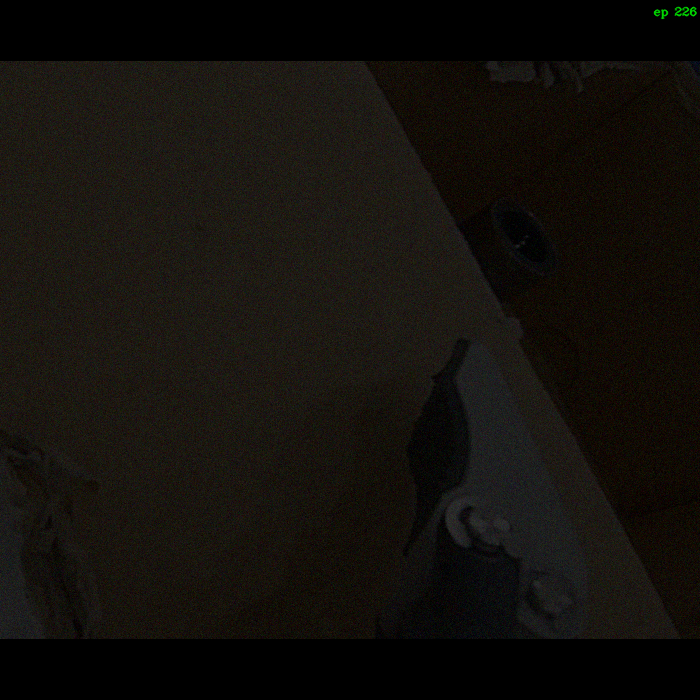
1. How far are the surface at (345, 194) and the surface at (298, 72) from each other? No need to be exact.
Roughly 0.04m.
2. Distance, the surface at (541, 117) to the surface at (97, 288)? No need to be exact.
Close to 0.33m.
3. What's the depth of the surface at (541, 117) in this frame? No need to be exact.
Around 0.39m.
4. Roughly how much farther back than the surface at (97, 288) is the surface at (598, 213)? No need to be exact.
It's 0.33m deeper.
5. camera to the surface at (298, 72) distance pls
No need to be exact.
I'd say 0.16m.
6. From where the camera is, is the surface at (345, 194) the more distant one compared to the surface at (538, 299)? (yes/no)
no
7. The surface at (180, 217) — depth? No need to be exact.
0.13m from the camera.
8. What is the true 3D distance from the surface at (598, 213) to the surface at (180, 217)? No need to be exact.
~0.37m
